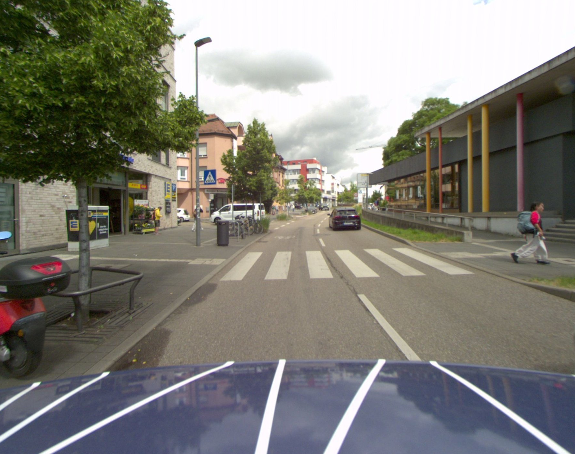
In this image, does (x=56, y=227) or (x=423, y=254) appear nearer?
(x=423, y=254)

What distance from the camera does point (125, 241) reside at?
1430 cm

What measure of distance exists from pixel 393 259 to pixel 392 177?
2086cm

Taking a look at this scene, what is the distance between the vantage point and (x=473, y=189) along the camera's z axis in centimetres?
1614

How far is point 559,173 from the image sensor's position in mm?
11780

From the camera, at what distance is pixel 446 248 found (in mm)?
10752

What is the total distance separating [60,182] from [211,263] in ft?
18.9

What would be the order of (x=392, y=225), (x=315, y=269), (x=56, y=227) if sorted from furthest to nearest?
(x=392, y=225) > (x=56, y=227) > (x=315, y=269)

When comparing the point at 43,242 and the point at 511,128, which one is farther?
the point at 511,128

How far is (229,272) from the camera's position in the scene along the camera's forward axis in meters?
7.99

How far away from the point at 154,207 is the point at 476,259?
16975mm

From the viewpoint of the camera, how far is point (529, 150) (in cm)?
1312

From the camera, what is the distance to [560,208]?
1183 centimetres

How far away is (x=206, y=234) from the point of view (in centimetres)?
1772

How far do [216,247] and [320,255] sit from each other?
4.49 metres

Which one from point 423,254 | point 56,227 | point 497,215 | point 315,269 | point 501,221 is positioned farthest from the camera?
point 497,215

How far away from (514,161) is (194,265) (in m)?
15.2

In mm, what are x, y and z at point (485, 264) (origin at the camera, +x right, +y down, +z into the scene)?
(5293, 987, 8030)

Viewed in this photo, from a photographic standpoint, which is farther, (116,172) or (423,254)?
(423,254)

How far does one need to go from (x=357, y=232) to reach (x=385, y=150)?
1451 inches

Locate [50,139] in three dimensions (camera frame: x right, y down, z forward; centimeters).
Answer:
(-243, -90, 293)

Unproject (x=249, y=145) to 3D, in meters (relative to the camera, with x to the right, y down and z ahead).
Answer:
(-2.33, -4.99, 17.75)

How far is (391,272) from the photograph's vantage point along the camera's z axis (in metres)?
7.57
